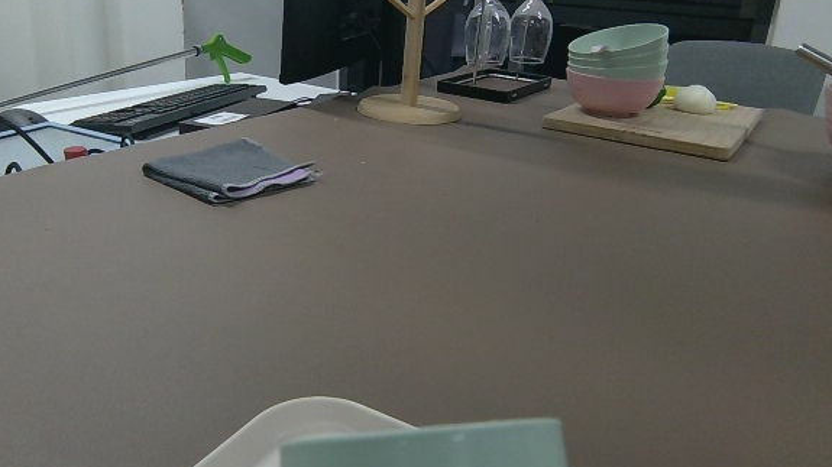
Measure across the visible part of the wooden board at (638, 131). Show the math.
Real size ≈ 24.3 cm
Edges: (560, 131), (748, 133)
Size in the image = √((748 − 560)² + (133 − 131)²) = 188 px
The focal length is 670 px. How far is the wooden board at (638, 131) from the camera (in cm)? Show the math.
Distance = focal length × real size / size in the image = 670 × 24.3 / 188 = 86.6 cm
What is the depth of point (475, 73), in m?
1.174
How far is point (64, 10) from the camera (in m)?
2.510
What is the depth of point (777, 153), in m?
0.860
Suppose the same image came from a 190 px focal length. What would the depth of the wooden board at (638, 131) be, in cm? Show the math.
Distance = focal length × real size / size in the image = 190 × 24.3 / 188 = 24.6 cm
